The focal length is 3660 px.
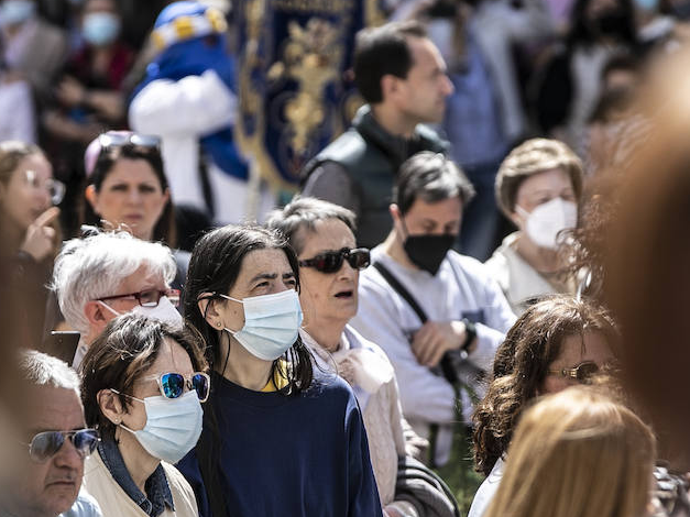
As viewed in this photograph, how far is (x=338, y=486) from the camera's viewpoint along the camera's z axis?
8672 mm

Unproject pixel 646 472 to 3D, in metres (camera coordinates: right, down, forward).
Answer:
(0.34, 0.24, 4.13)

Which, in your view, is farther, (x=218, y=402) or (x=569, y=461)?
(x=218, y=402)

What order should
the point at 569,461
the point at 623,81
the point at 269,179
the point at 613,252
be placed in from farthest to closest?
1. the point at 623,81
2. the point at 269,179
3. the point at 569,461
4. the point at 613,252

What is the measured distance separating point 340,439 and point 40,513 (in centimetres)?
187

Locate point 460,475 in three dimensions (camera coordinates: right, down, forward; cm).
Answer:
(38, 72, 1217)

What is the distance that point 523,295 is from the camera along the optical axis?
40.5 ft

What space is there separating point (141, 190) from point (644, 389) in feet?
28.4

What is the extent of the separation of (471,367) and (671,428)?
8.88 metres

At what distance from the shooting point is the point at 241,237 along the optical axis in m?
8.95

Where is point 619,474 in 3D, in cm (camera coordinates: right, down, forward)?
(32, 25, 421)

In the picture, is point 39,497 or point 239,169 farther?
point 239,169

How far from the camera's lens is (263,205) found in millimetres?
15308

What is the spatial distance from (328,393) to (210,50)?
23.1 ft

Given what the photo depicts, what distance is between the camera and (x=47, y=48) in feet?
71.4

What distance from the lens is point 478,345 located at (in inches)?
450

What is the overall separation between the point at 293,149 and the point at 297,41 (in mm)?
646

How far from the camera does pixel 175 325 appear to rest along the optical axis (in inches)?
346

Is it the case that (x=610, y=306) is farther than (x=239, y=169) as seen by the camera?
No

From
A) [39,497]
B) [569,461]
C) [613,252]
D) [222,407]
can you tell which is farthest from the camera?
[222,407]

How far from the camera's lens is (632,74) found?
1850cm

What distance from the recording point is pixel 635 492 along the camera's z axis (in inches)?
166

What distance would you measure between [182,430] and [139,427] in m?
0.11
